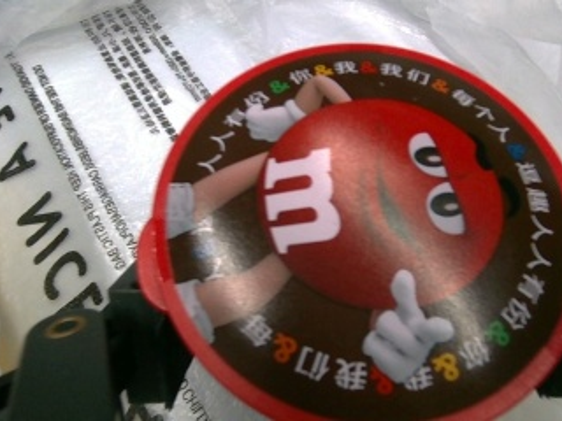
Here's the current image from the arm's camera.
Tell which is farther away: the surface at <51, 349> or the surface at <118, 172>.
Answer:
The surface at <118, 172>, it's more distant.
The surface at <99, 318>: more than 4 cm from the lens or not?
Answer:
Yes.
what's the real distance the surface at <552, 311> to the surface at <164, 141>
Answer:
Best guess: 13.5 cm.
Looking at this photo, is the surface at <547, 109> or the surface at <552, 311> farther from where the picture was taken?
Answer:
That would be the surface at <547, 109>.
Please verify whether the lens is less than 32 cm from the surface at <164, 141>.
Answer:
Yes.
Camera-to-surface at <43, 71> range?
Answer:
I'd say 16.6 cm.
